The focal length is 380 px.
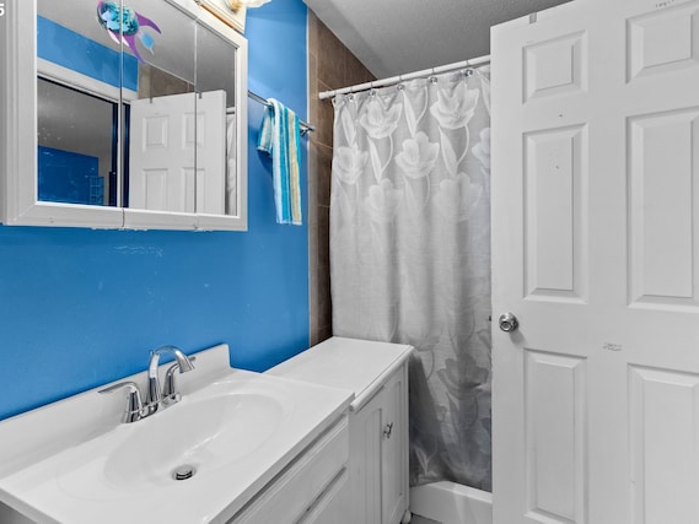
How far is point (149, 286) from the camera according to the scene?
1.03 m

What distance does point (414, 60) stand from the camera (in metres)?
2.22

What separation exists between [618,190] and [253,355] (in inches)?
53.5

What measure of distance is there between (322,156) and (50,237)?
1.26 metres

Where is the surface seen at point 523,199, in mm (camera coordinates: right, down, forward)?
(631, -227, 1394)

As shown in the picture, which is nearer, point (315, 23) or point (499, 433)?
point (499, 433)

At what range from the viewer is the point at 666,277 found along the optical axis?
1.19 m

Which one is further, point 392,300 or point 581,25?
point 392,300

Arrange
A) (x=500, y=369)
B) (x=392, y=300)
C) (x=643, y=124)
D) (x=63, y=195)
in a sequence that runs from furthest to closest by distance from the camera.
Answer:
(x=392, y=300)
(x=500, y=369)
(x=643, y=124)
(x=63, y=195)

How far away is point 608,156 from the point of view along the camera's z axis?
4.09 ft

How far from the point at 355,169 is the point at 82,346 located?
126 centimetres

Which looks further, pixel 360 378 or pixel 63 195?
pixel 360 378

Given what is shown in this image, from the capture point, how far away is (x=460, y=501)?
1611 millimetres

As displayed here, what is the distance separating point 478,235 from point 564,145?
434 mm

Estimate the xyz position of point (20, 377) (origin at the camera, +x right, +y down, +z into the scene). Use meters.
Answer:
(-0.69, 0.24, 0.78)

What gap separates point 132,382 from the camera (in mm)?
925

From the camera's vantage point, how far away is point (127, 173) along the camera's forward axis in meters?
0.91

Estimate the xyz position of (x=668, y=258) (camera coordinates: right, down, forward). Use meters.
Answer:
(0.98, -0.01, 1.19)

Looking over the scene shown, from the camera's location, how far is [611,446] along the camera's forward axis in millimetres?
1286

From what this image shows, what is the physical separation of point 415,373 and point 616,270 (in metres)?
0.87

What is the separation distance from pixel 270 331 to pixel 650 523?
1.42m

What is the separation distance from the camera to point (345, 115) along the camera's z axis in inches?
70.1

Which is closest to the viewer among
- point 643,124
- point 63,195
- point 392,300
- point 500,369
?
point 63,195
